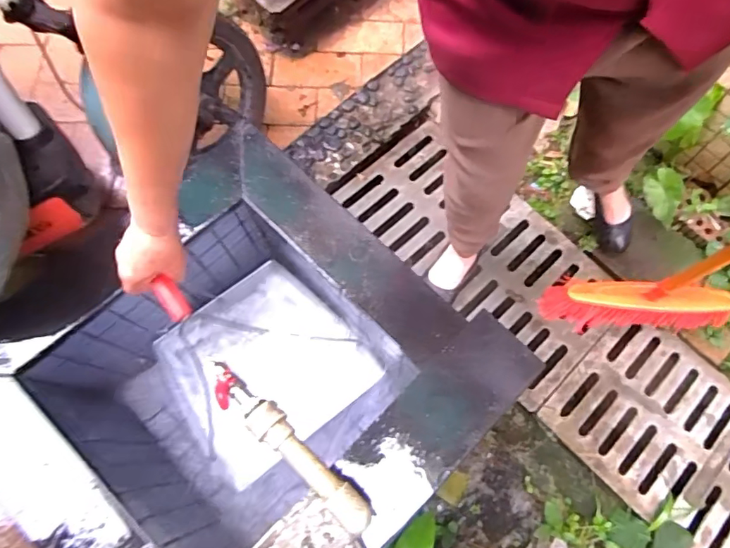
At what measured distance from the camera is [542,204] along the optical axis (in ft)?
4.060

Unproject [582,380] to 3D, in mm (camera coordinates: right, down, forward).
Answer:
(475, 233, 1054)

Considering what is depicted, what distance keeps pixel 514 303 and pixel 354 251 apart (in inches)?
18.76

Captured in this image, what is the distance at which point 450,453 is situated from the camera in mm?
575

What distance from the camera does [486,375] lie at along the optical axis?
602mm

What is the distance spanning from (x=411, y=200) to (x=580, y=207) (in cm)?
41.5

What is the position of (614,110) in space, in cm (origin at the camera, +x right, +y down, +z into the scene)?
(32.7, -21.4, 63.7)

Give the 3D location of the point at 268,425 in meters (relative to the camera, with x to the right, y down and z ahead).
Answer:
(-0.097, 0.155, 0.522)

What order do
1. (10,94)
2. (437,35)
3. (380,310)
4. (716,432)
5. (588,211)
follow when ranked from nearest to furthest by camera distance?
1. (437,35)
2. (380,310)
3. (10,94)
4. (716,432)
5. (588,211)

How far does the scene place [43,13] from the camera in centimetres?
80.6

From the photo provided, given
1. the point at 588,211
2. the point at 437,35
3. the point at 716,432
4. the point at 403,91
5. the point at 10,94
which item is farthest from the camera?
the point at 403,91

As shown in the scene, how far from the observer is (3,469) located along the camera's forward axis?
2.355ft

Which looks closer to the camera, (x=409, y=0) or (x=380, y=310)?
(x=380, y=310)

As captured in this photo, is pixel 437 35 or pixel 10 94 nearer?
pixel 437 35

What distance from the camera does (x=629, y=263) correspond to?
3.898 ft

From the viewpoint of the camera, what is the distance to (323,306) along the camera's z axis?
41.40 inches

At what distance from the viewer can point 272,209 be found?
86.3cm

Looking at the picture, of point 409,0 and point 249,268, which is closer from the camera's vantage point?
point 249,268

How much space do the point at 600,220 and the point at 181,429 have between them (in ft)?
3.302

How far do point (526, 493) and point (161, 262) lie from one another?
0.803 metres

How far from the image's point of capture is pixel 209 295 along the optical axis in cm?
100.0

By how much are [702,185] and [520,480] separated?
2.745 feet

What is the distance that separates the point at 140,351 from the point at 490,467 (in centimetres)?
70.5
